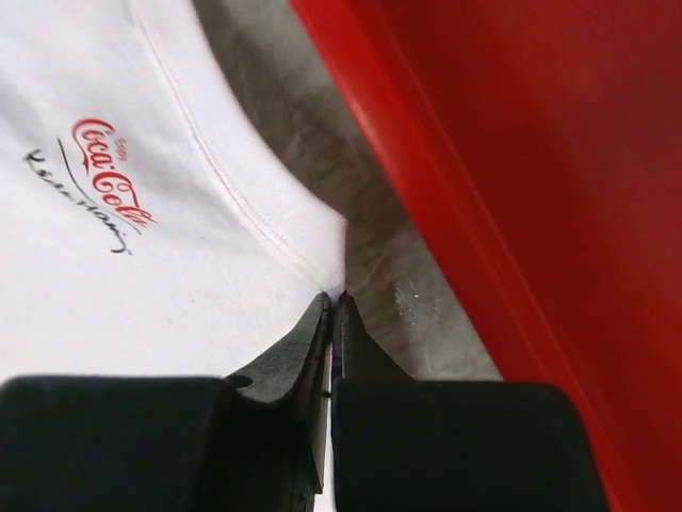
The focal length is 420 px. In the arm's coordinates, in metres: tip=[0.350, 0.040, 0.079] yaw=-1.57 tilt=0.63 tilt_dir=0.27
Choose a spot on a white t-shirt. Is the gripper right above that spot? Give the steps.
White t-shirt: pixel (164, 251)
Spot straight below the gripper: (364, 257)
Error right in the picture ≈ -0.103 m
Error up in the picture ≈ 0.002 m
Picture right, in the arm's axes = (cos(yaw), sin(yaw)) = (cos(-1.57), sin(-1.57)) = (0.001, -1.000)
Picture up, in the arm's axes = (-sin(yaw), cos(yaw)) = (1.000, 0.001)
Move = error right × picture right + error up × picture up = -0.103 × (0.001, -1.000) + 0.002 × (1.000, 0.001) = (0.002, 0.103) m
Goal = tip + move = (0.350, 0.040) + (0.002, 0.103) = (0.352, 0.143) m
Length of the move = √(0.002² + 0.103²) = 0.103 m
Lined up (within 0.02 m)? 0.103 ≥ 0.02, so no
